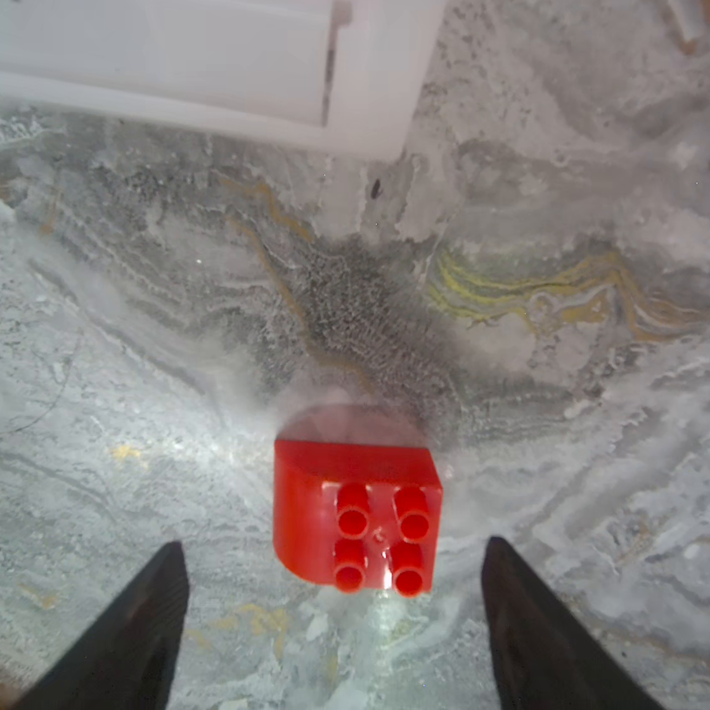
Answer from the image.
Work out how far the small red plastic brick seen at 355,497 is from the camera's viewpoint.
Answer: Approximately 0.11 meters.
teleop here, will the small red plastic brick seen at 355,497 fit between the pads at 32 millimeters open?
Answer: No.
